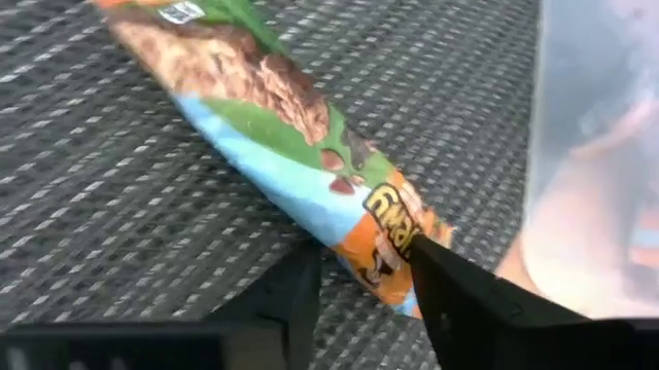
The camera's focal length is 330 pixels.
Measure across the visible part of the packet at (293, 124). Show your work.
Actual size ≈ 3.2 cm
Opposite edges: (241, 171), (323, 98)
Size in pixels = sqrt((323 - 241)^2 + (171 - 98)^2) = 110 px
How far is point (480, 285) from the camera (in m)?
0.070
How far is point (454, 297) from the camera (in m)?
0.075
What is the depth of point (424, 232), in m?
0.105
